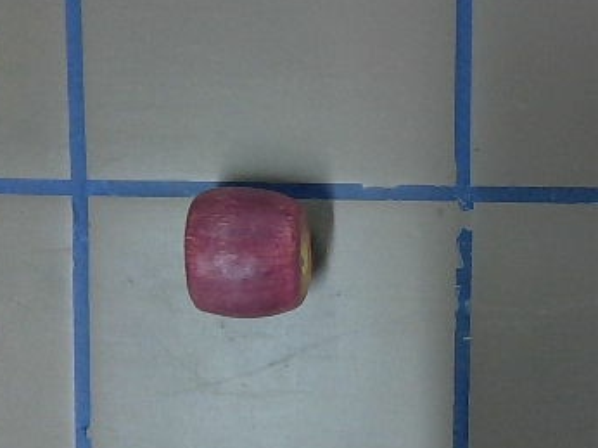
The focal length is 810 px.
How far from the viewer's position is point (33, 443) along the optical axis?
550mm

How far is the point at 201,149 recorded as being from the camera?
50.7 cm

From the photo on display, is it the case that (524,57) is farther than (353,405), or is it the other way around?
(353,405)

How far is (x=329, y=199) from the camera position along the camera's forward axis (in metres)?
0.501

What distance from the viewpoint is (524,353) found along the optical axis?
1.639 ft

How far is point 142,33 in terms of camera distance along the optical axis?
50.0 cm

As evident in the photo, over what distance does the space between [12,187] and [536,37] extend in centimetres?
33.5

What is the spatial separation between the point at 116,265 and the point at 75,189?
0.053m

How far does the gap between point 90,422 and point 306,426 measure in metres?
0.138

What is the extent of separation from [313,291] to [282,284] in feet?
0.216

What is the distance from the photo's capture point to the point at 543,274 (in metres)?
0.491

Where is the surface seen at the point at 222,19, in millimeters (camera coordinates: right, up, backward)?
(-46, 123, -492)

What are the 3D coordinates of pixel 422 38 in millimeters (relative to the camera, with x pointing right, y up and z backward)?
(74, 111, -478)

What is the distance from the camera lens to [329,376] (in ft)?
1.697

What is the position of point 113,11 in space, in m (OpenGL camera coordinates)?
(-0.111, 0.128, -0.500)

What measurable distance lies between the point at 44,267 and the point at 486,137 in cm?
28.7

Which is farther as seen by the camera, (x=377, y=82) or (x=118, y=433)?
(x=118, y=433)

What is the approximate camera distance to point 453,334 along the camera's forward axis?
0.503 meters

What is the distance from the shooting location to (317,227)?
50.4cm
